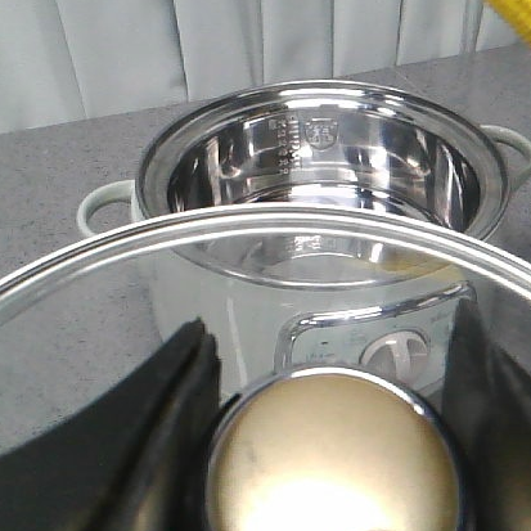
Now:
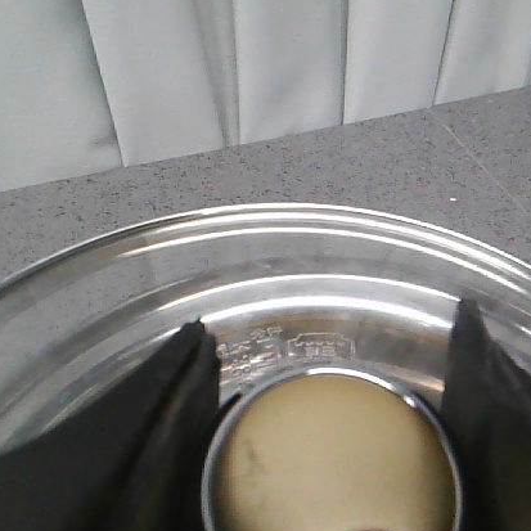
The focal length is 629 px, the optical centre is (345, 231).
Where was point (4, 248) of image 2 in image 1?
[121, 141]
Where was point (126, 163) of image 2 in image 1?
[190, 99]
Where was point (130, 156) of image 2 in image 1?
[193, 93]
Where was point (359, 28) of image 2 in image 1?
[341, 8]
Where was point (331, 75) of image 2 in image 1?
[323, 41]
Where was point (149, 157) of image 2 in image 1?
[205, 95]
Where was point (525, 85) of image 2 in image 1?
[461, 53]
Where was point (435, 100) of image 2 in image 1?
[397, 61]
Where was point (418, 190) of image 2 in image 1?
hidden
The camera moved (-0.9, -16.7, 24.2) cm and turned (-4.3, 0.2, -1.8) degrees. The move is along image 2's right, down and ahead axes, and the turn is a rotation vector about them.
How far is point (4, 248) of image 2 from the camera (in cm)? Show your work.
In image 1: (121, 141)
Lens distortion: small
With the camera's turn undone = (121, 141) rotated by (4.3, -0.2, 1.8) degrees = (119, 85)
Shift in y = 85 - 248 = -163 px
Pixels from centre = 85 - 231 = -146 px
Depth = (focal length * move down - pixels from centre * move ahead) / shift = (629 * (-16.7) - (-146) * 24.2) / (-163) = (-10504.3 - (-3533.2)) / (-163) = -6971.1 / (-163) = 42.8 cm
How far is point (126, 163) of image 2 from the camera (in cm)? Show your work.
In image 1: (190, 99)
Lens distortion: small
With the camera's turn undone = (190, 99) rotated by (4.3, -0.2, 1.8) degrees = (190, 44)
Shift in y = 44 - 163 = -119 px
Pixels from centre = 44 - 231 = -187 px
Depth = (focal length * move down - pixels from centre * move ahead) / shift = (629 * (-16.7) - (-187) * 24.2) / (-119) = (-10504.3 - (-4525.4)) / (-119) = -5978.9 / (-119) = 50.2 cm
